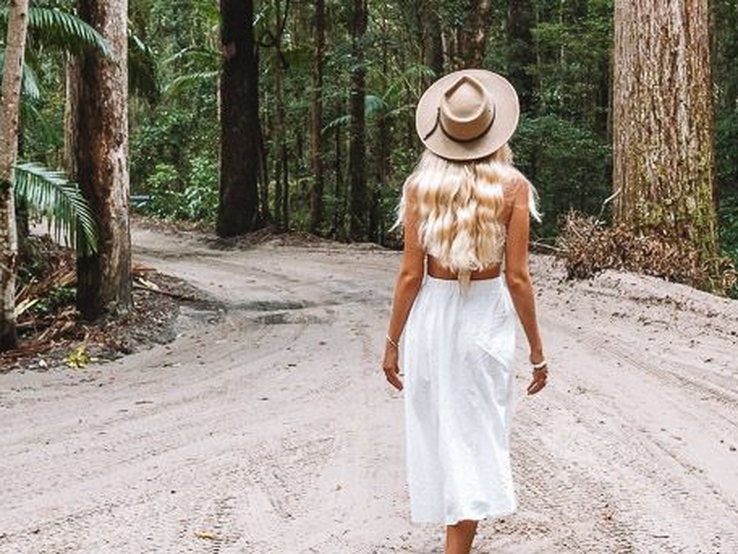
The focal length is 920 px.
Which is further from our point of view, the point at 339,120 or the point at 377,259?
the point at 339,120

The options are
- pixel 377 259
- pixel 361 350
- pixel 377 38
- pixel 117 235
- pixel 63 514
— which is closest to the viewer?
pixel 63 514

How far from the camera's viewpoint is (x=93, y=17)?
987cm

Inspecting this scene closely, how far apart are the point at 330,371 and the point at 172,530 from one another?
347 centimetres

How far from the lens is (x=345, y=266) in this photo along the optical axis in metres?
14.7

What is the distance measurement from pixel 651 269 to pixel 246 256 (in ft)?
29.4

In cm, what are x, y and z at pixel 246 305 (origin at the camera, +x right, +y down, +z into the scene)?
(-151, 34, 1170)

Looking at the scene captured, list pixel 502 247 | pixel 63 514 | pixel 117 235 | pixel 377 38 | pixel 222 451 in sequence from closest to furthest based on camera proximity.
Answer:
pixel 502 247 → pixel 63 514 → pixel 222 451 → pixel 117 235 → pixel 377 38

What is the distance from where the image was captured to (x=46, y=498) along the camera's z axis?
477 cm

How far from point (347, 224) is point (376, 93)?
334 cm

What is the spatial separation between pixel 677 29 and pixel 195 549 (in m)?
7.88

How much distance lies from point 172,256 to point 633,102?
10096 mm

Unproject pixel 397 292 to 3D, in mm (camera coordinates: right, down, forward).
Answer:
(111, 55, 3466)

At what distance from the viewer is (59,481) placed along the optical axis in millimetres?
5052

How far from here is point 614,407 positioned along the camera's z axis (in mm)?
5818

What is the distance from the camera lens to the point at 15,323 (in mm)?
9230

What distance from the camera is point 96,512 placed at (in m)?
4.52

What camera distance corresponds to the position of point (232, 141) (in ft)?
62.6

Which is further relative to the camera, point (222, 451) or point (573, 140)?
point (573, 140)

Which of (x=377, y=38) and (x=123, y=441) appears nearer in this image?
(x=123, y=441)

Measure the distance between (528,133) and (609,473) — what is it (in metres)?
12.6

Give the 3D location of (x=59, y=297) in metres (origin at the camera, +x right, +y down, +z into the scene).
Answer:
(-3.66, 0.22, 11.30)

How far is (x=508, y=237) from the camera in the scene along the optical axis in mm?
3312
